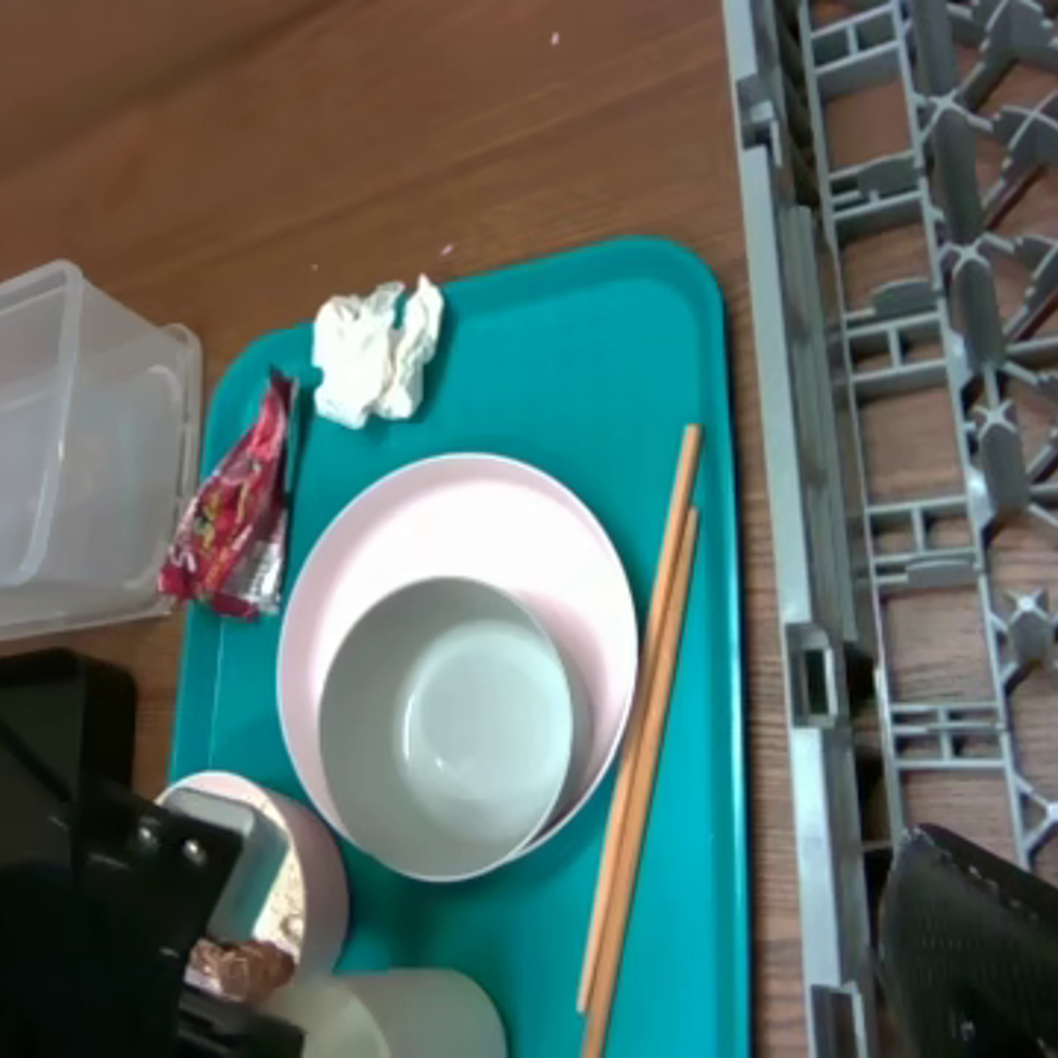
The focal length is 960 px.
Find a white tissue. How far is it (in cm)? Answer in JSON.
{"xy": [371, 354], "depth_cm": 47.4}
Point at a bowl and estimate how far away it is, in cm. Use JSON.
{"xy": [445, 709], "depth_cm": 43.5}
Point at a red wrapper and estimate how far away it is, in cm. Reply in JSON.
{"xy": [221, 571], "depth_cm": 49.8}
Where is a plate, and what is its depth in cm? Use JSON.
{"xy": [465, 515], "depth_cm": 44.8}
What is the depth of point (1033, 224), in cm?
34.6
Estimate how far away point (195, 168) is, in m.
0.660
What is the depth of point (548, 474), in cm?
41.0
